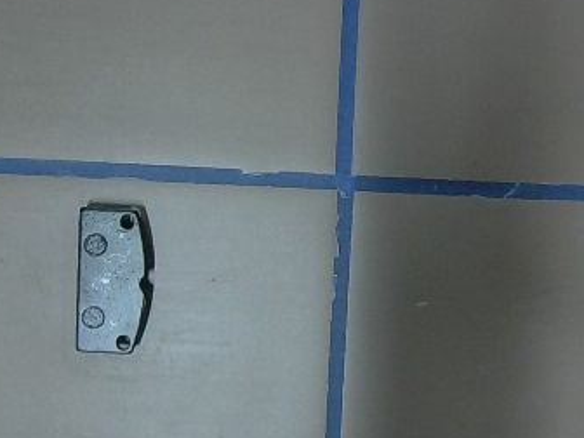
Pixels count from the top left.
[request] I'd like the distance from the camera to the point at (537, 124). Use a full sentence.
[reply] The distance from the camera to the point at (537, 124) is 0.479 m.
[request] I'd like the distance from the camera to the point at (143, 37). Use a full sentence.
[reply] The distance from the camera to the point at (143, 37) is 0.489 m.
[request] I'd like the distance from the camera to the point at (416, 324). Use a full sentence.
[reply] The distance from the camera to the point at (416, 324) is 0.503 m.
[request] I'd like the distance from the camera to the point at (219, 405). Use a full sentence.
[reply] The distance from the camera to the point at (219, 405) is 0.520 m.
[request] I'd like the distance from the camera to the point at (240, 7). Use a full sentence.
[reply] The distance from the camera to the point at (240, 7) is 0.483 m.
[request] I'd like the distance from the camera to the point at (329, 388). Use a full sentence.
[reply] The distance from the camera to the point at (329, 388) is 0.513 m.
